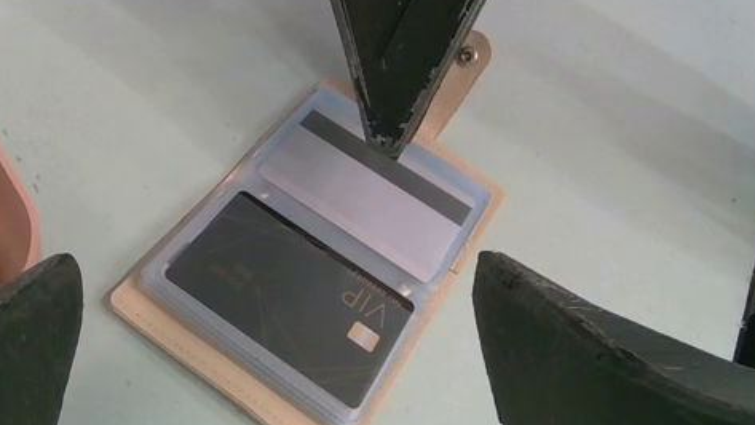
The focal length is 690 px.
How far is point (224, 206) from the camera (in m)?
0.280
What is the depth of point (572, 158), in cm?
34.7
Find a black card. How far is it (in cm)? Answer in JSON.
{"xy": [264, 275], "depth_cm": 26.3}
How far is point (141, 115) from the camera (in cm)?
30.9
